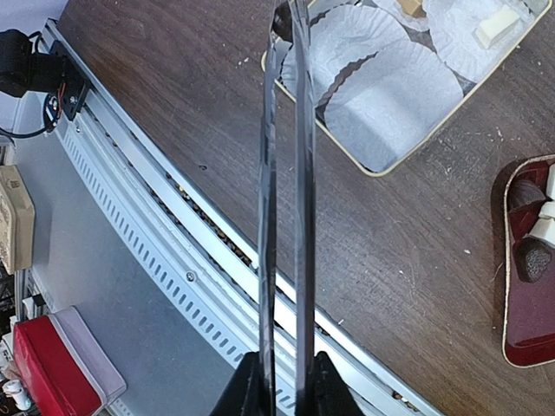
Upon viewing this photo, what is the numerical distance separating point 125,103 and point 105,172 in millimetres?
92

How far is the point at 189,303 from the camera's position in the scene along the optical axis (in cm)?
29.7

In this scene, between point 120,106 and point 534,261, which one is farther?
point 120,106

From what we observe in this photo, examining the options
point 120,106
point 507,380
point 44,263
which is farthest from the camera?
point 44,263

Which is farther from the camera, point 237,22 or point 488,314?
point 237,22

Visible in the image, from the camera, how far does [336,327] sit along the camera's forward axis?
9.45 inches

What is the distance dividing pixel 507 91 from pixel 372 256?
0.17 m

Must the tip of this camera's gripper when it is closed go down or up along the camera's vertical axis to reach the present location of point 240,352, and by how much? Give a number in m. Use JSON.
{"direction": "down", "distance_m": 0.099}

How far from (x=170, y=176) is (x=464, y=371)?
344 mm

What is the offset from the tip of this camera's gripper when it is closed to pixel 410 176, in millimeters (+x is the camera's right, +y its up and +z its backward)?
(94, 76, -111)

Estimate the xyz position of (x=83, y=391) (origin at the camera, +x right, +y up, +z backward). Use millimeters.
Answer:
(-308, -289, -321)

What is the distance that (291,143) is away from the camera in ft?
0.77

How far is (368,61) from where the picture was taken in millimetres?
171

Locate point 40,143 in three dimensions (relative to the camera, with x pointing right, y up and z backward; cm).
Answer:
(-45.0, 11.6, -41.2)

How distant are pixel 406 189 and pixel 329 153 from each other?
0.215 feet

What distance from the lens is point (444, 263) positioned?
0.20 m

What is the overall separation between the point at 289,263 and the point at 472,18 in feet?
0.83

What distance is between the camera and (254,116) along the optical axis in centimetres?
24.5

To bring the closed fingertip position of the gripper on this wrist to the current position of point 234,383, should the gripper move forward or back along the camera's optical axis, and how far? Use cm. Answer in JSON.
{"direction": "back", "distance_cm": 2.2}

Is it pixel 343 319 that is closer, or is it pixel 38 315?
pixel 343 319

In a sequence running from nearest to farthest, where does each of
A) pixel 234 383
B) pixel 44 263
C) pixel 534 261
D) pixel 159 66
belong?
pixel 234 383
pixel 534 261
pixel 159 66
pixel 44 263

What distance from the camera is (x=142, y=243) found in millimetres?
314

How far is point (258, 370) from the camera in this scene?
0.259 feet

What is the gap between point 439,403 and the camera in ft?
0.68

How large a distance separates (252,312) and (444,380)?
19.4cm

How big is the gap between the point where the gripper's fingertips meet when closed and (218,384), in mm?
271

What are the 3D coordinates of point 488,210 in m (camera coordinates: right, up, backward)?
(0.154, -0.003, -0.182)
